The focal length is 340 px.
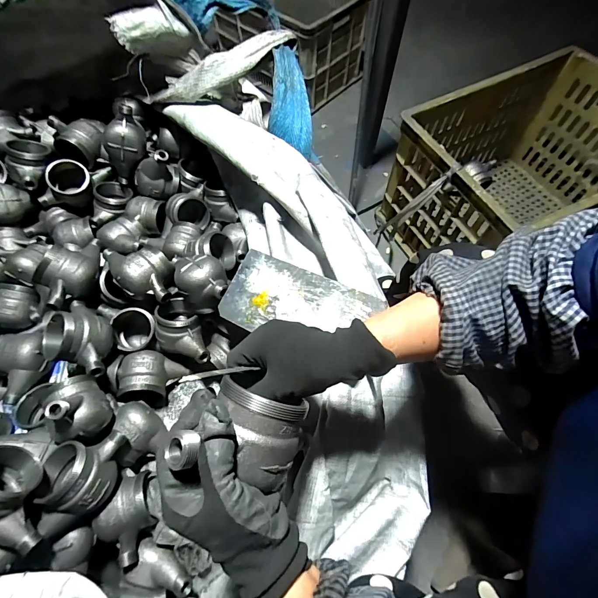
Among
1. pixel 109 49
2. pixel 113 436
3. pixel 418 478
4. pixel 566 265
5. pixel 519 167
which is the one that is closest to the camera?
pixel 566 265

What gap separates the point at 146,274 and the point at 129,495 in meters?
0.35

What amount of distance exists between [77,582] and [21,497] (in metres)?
0.13

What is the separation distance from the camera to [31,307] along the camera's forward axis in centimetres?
68.1

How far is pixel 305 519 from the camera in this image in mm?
390

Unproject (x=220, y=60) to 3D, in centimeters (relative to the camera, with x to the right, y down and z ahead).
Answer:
(-15.2, -46.5, 66.2)

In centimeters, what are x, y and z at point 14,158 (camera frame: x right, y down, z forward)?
(-58.1, -28.6, 69.1)

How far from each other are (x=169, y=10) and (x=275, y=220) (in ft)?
1.47

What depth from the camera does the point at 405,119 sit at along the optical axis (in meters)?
0.69

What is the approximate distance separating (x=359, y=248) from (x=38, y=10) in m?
0.85

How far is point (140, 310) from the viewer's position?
0.62 metres

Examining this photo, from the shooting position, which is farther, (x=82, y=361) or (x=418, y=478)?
(x=82, y=361)

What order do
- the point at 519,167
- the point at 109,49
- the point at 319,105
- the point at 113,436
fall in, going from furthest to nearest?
the point at 319,105
the point at 519,167
the point at 109,49
the point at 113,436

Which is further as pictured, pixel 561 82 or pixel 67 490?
pixel 561 82

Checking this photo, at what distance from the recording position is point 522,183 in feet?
3.32

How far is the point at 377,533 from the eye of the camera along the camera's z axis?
414 millimetres

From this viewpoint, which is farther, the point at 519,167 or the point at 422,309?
the point at 519,167

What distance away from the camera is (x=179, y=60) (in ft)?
2.29

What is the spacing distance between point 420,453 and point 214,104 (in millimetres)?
752

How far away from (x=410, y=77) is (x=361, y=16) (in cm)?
24.5

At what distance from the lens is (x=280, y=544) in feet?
0.79

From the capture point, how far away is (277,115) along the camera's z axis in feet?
2.14

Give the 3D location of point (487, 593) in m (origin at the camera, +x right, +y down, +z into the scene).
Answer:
(0.189, 0.295, 0.340)
